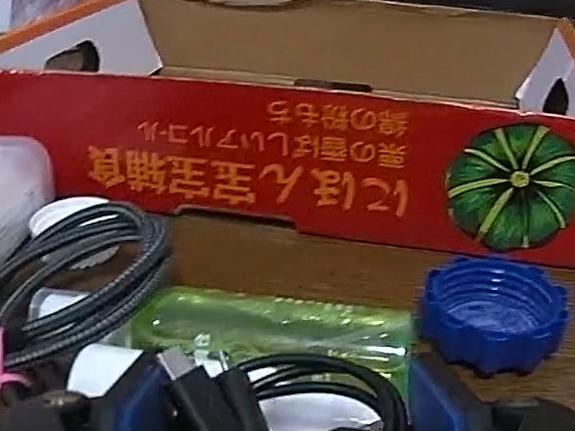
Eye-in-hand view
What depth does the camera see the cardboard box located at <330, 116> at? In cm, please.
It's about 30.6 cm away.
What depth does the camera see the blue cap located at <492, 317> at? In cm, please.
It's about 24.7 cm away.
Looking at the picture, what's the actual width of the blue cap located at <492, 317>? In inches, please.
Close to 2.1 in.
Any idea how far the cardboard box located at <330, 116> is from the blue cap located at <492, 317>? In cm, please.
Around 11.2 cm.
